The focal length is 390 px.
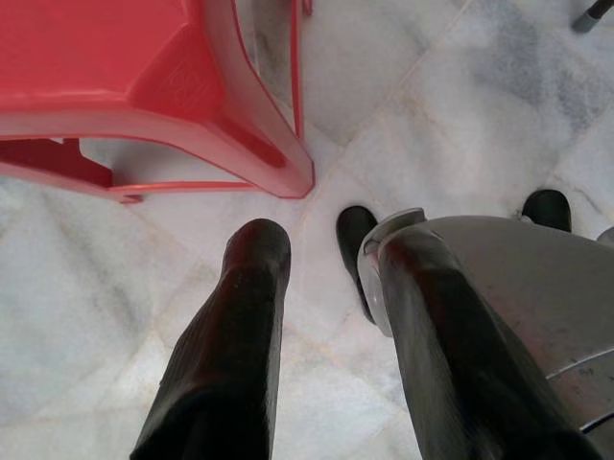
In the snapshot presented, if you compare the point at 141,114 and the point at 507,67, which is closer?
the point at 141,114

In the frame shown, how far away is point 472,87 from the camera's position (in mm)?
605

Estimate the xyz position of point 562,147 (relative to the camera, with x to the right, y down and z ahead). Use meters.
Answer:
(0.400, -0.132, 0.606)

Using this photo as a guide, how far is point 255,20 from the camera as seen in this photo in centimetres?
61.0

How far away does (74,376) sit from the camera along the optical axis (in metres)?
0.680

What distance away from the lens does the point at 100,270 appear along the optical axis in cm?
65.7

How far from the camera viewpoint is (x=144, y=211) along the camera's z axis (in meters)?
0.643

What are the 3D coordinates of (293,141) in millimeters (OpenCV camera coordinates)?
(-17, -101, 441)

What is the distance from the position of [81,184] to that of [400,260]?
20.46 inches

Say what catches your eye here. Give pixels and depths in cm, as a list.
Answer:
- red stool (145, 86): 19.0 cm

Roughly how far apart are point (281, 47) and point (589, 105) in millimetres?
489

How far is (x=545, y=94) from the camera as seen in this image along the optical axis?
1.969 ft

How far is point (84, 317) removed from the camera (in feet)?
2.191

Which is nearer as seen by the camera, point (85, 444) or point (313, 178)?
point (313, 178)

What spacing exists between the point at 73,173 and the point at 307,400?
0.494m

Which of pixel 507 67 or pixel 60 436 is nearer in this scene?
pixel 507 67

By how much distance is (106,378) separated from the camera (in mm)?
676

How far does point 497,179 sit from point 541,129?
10.2 cm
